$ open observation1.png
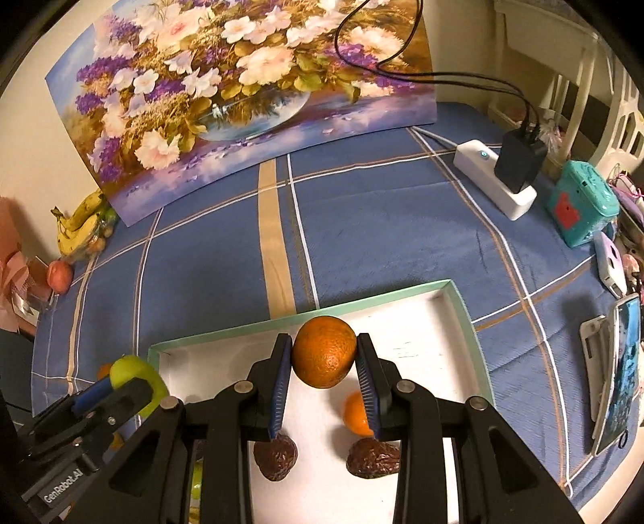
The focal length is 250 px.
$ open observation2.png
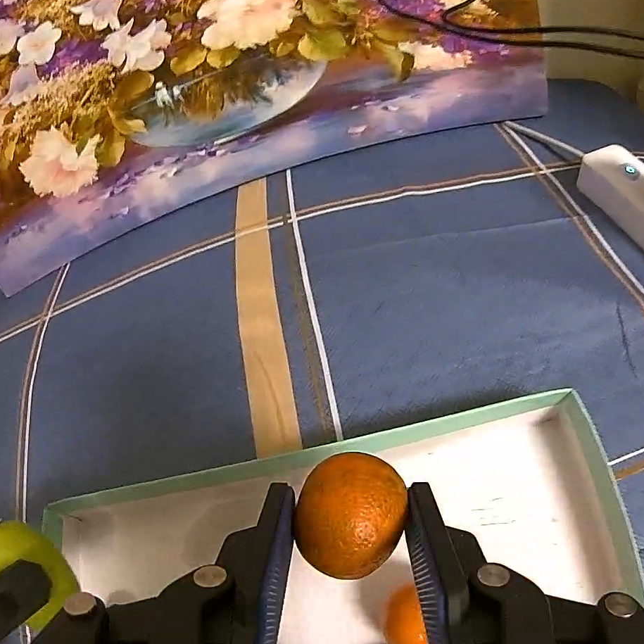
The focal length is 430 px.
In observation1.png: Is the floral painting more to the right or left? left
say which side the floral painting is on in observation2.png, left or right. left
